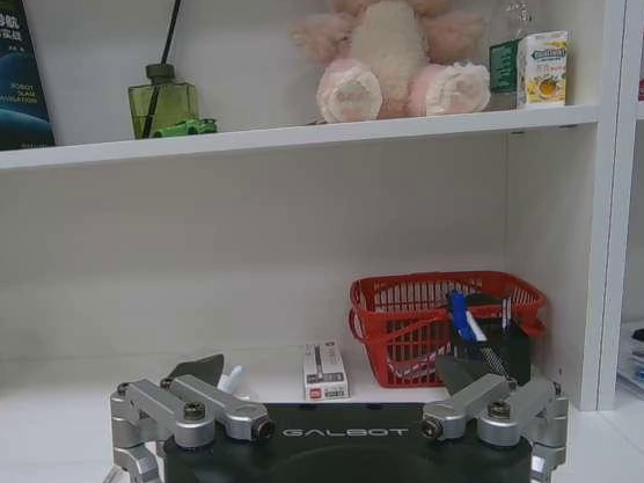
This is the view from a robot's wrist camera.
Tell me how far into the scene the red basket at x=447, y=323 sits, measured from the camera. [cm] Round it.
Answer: approximately 58 cm
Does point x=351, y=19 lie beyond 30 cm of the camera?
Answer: yes
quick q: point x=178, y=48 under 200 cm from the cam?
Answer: yes
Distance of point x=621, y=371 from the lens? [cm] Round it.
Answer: approximately 58 cm
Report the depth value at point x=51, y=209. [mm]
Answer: approximately 734 mm
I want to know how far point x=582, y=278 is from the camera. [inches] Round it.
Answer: approximately 20 in
